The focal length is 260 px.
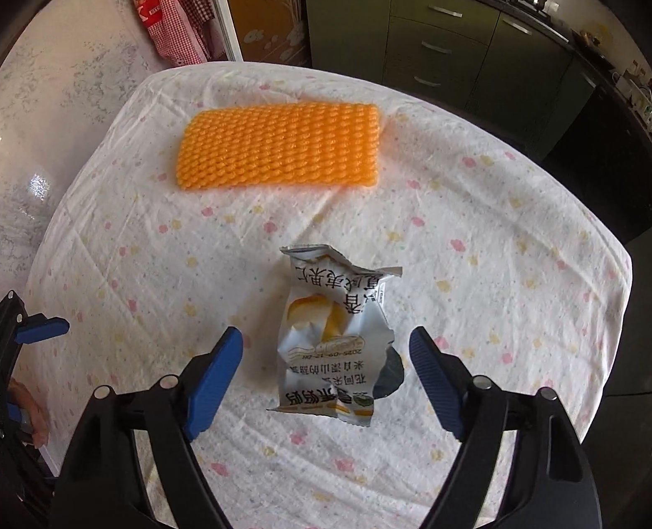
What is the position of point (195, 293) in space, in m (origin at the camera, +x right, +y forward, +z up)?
(-0.080, 0.141, -0.018)

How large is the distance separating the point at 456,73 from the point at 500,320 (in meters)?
1.310

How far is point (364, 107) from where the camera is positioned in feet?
0.444

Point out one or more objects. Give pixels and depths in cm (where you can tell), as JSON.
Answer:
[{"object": "orange foam net", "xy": [280, 146]}, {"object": "crumpled snack wrapper", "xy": [334, 337], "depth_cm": 11.0}]

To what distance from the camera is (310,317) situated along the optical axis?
116 mm

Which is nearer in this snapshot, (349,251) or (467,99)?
(349,251)

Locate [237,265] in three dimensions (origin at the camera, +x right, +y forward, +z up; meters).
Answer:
(-0.053, 0.146, -0.001)

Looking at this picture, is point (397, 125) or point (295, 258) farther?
point (397, 125)

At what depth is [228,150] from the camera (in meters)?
0.147

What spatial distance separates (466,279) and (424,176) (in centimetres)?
7.3

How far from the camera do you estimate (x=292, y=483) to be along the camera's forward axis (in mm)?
103

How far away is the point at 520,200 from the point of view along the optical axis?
0.445 feet

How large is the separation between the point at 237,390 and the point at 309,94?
20.6cm

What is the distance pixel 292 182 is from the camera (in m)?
0.153

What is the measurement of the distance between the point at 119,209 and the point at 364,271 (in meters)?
0.213

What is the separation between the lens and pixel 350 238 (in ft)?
0.485

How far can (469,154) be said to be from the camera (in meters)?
0.143

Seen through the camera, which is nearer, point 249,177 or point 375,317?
point 375,317
